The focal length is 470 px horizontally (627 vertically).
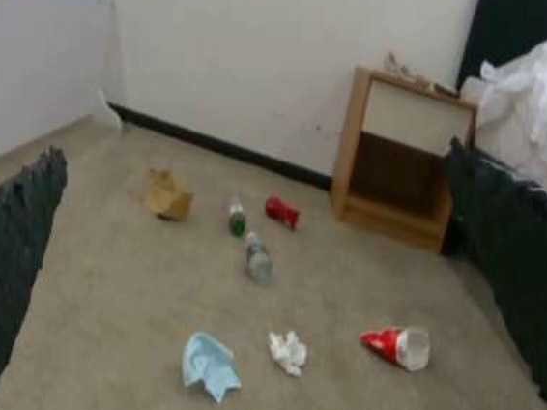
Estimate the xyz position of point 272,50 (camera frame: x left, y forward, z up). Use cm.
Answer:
(1.2, 199.9, 49.6)

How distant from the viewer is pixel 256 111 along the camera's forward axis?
2.049 metres

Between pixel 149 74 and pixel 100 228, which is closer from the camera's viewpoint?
pixel 100 228

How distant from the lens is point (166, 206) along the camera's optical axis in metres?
1.333

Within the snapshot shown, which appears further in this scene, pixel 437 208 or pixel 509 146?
pixel 437 208

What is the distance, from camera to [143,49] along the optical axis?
2.011 metres

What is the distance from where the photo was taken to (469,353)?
1265mm

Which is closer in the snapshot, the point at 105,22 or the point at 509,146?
the point at 509,146

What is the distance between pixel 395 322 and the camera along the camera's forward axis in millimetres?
1274

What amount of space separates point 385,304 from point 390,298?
0.055 meters

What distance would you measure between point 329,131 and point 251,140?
335mm

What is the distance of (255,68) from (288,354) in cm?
124.2

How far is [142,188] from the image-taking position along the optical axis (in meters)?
1.499

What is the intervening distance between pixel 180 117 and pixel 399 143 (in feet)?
3.043

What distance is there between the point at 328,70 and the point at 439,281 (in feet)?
2.621

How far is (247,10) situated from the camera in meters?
1.969

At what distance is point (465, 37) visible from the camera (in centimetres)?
196.6

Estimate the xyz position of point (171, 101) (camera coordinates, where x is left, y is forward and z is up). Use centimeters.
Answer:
(45.9, 204.9, 34.9)

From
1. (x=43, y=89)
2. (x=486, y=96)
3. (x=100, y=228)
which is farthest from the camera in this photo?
(x=486, y=96)

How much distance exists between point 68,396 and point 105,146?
44.54 inches

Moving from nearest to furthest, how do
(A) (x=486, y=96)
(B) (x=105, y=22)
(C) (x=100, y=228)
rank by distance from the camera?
(C) (x=100, y=228) → (A) (x=486, y=96) → (B) (x=105, y=22)

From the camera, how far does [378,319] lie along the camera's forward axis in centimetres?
125.4

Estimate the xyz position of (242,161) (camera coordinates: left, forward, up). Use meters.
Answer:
(0.145, 2.081, 0.145)
